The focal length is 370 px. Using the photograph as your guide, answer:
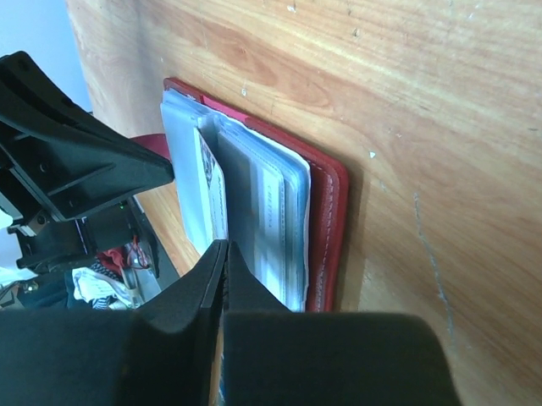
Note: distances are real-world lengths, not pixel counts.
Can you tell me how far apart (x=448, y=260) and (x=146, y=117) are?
10.73 inches

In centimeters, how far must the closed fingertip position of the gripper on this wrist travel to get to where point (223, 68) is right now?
7.7

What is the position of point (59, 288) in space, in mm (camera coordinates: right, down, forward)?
(-639, 260, 1045)

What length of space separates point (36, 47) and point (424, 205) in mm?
707

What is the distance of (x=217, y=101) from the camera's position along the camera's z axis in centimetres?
17.0

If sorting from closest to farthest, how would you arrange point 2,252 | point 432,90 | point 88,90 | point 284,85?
point 432,90 → point 284,85 → point 2,252 → point 88,90

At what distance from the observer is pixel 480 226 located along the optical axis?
0.08 meters

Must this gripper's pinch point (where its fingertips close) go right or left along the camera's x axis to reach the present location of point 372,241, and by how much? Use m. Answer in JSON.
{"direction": "right", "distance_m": 0.049}

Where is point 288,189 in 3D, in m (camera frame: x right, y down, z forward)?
(0.005, -0.005, 0.118)

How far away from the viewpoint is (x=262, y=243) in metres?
0.14

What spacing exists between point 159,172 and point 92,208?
55 millimetres

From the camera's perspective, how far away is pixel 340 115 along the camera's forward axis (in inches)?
4.14

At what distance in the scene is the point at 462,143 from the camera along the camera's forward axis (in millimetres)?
78

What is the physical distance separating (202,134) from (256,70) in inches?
1.75

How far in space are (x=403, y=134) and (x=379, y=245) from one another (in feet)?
0.11

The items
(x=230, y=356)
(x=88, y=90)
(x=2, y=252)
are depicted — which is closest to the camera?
(x=230, y=356)

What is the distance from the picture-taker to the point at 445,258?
90 mm

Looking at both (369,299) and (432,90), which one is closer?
(432,90)

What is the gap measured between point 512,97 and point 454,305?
50 mm

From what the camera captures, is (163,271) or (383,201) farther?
(163,271)

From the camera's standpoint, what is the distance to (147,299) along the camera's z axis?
0.78m

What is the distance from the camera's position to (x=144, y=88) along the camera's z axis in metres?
0.28

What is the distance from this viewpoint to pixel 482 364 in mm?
90

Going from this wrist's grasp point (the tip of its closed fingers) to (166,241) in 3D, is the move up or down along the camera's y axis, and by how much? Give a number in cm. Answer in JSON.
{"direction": "down", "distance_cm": 2.4}

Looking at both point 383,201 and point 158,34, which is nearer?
point 383,201

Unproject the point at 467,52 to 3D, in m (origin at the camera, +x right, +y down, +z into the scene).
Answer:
(0.037, -0.029, 0.071)

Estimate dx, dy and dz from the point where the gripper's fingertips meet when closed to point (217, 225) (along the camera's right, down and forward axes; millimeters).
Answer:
(-7, -8, 23)
